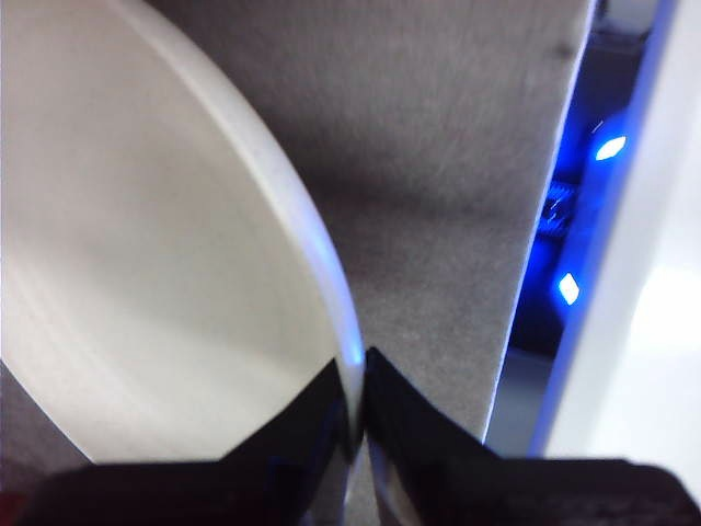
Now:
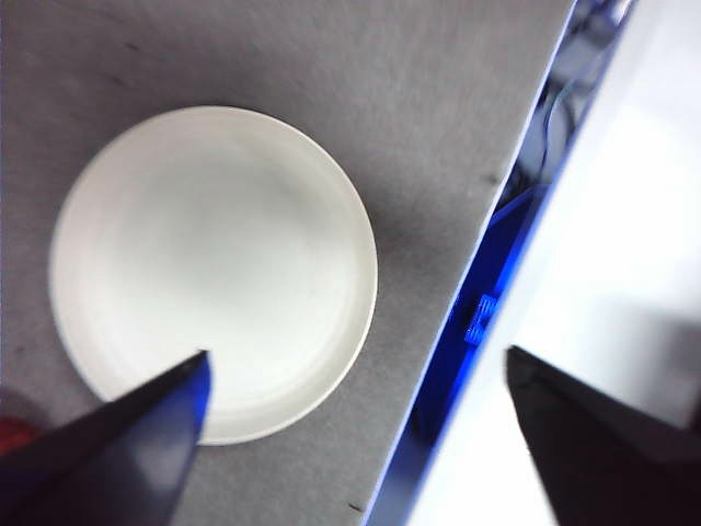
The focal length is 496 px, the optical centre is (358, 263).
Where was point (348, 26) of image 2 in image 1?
out of view
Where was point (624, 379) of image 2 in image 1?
out of view
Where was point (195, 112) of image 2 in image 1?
hidden
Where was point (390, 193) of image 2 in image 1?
[407, 108]
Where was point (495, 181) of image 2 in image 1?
[568, 53]
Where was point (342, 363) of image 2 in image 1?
hidden
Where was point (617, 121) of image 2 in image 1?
out of view
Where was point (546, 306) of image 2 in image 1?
[673, 231]
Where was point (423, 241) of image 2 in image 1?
[469, 171]
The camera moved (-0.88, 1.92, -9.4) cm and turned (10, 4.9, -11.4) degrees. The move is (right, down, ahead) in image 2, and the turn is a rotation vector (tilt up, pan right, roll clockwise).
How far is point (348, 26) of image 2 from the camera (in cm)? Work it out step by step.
Same point in image 1: out of view, so can't triangulate
Estimated depth ≈ 30.2 cm
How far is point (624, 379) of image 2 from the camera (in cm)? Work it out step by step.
Same point in image 1: out of view, so can't triangulate
Estimated depth ≈ 29.0 cm
